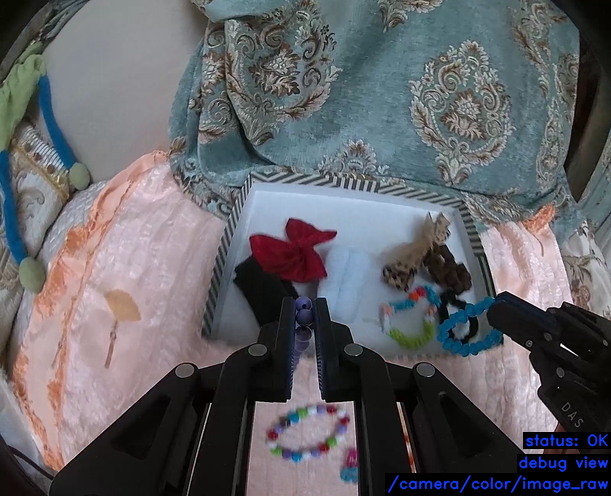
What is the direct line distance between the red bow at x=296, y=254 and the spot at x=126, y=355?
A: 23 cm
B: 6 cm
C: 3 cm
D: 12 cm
A
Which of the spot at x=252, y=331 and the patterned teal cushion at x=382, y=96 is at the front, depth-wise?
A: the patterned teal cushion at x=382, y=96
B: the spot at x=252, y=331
B
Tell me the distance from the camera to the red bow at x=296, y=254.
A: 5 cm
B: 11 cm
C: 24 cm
C
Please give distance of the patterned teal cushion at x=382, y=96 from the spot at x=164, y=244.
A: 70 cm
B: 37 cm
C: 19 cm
B
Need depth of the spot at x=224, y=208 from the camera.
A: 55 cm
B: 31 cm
B
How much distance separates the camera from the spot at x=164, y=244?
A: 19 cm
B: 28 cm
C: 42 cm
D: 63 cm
B
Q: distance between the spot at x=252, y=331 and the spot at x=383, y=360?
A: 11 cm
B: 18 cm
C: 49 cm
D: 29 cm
B
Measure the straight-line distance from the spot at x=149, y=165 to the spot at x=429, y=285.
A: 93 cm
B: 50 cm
B
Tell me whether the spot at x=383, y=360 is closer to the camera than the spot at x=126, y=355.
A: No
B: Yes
B
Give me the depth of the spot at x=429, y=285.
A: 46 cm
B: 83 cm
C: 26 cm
C
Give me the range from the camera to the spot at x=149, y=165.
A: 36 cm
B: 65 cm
A
